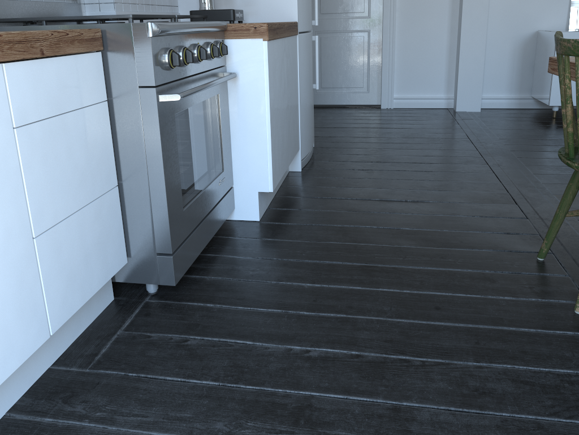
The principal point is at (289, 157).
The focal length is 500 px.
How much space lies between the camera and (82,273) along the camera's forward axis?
1.37 meters

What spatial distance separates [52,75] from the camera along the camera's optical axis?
1.23 meters

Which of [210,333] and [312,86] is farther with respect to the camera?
[312,86]

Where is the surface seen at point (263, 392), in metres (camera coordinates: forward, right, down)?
(1.24, -0.06, 0.58)

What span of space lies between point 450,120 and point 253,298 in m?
3.24

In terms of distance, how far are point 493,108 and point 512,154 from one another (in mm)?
1756

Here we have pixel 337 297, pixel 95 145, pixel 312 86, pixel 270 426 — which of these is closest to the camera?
pixel 270 426

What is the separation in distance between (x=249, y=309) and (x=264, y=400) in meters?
0.41

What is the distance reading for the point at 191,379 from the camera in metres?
1.29

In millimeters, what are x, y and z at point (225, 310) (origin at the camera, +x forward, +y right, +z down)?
(1592, -203, 485)

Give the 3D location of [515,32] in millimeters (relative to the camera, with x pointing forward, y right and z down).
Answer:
(4673, 2120, -1181)

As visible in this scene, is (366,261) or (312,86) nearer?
(366,261)

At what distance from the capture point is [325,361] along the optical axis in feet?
4.39

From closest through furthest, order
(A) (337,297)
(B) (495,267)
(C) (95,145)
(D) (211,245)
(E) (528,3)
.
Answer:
1. (C) (95,145)
2. (A) (337,297)
3. (B) (495,267)
4. (D) (211,245)
5. (E) (528,3)

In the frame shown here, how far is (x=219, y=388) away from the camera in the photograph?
4.11 feet

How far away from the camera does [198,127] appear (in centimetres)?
182

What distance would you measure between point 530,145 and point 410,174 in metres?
1.14

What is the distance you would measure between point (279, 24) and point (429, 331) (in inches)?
57.4

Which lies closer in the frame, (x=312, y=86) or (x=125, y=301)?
(x=125, y=301)

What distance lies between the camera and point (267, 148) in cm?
219

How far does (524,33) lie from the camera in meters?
4.66

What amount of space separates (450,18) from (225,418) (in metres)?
4.40

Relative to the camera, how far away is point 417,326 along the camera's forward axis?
4.85 ft
